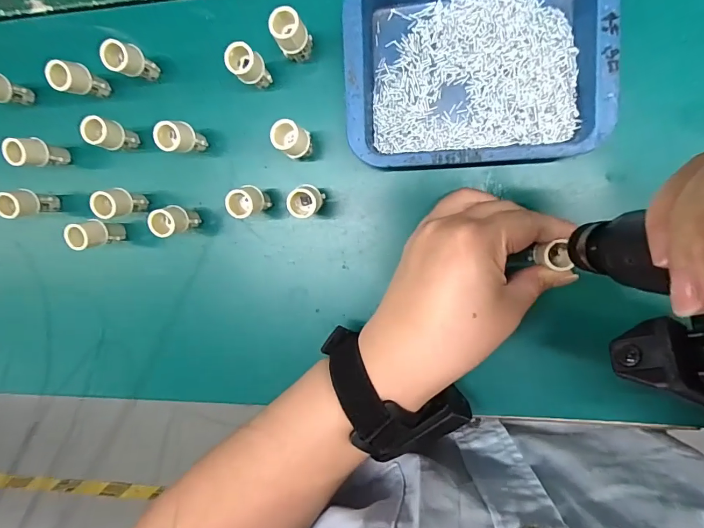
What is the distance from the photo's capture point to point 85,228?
270 mm

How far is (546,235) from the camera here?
224mm

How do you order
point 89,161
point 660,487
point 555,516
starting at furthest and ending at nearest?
point 89,161
point 660,487
point 555,516

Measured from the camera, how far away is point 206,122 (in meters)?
0.295

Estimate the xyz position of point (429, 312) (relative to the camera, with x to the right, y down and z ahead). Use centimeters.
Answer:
(4.1, 2.6, 21.4)

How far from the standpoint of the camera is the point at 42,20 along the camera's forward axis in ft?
0.954

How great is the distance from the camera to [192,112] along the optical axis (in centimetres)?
29.7

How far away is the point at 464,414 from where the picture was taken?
26.1 cm

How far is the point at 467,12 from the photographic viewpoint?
25.5cm

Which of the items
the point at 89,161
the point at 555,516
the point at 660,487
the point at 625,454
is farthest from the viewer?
the point at 89,161

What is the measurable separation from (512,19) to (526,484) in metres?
0.276

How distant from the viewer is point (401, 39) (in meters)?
0.267

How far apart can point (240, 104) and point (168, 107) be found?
5.9cm

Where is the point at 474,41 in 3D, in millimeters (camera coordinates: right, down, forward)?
(78, -143, 257)

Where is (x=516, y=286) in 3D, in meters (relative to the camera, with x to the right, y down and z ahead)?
(0.095, 0.013, 0.233)

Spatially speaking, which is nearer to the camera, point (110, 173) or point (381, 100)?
point (381, 100)

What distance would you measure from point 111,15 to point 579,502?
429mm

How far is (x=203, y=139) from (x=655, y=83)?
31.1 cm

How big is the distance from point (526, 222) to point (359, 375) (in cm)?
12.4

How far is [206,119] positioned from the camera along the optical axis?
0.969 feet

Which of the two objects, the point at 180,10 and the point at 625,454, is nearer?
the point at 625,454

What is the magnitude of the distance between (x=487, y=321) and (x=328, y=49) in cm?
21.0

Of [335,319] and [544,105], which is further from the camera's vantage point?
[335,319]
